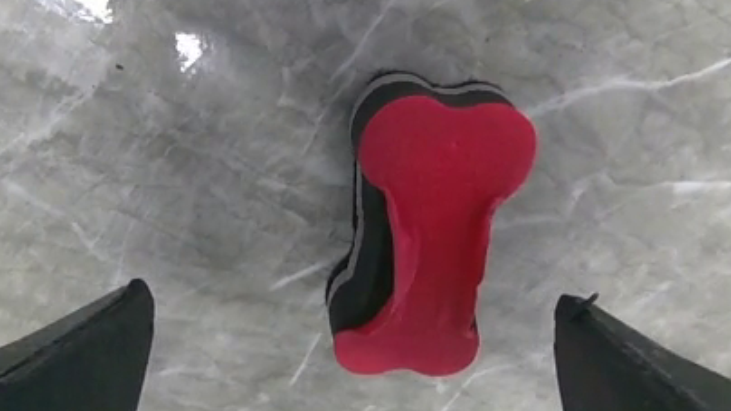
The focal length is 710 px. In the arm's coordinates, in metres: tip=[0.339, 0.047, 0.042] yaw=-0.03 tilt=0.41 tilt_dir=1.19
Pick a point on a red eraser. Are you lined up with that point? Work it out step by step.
Red eraser: pixel (429, 229)
Spot straight below the gripper: (341, 241)
Offset right in the image ≈ 0.019 m
Offset up in the image ≈ 0.012 m
Image right, in the arm's axes = (cos(yaw), sin(yaw)) = (cos(-0.03), sin(-0.03)) = (1.000, -0.030)
Image up, in the arm's axes = (-sin(yaw), cos(yaw)) = (0.030, 1.000)
Move = offset right · image right + offset up · image up = 0.019 · (1.000, -0.030) + 0.012 · (0.030, 1.000) = (0.019, 0.011) m
New position = tip + move = (0.339, 0.047) + (0.019, 0.011) = (0.358, 0.058) m
Distance to move = √(0.019² + 0.011²) = 0.022 m
Lined up (within 0.02 m)? 0.022 ≥ 0.02, so no
